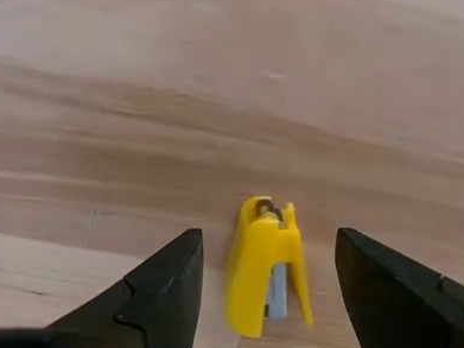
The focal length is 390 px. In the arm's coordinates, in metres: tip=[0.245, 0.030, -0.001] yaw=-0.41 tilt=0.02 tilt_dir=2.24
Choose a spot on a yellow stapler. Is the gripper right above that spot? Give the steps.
Yellow stapler: pixel (266, 267)
Spot straight below the gripper: (272, 243)
Gap right in the picture ≈ -0.002 m
Gap up in the picture ≈ -0.004 m
Picture right, in the arm's axes = (cos(yaw), sin(yaw)) = (cos(-0.41), sin(-0.41)) = (0.917, -0.399)
Picture up, in the arm's axes = (-sin(yaw), cos(yaw)) = (0.399, 0.917)
Move = gap right * picture right + gap up * picture up = -0.002 * (0.917, -0.399) + (-0.004) * (0.399, 0.917) = (-0.003, -0.003) m
New position = tip + move = (0.245, 0.030) + (-0.003, -0.003) = (0.242, 0.027) m
Length of the move = sqrt((-0.003)^2 + (-0.003)^2) = 0.004 m
Lined up (within 0.02 m)? 0.004 < 0.02, so yes
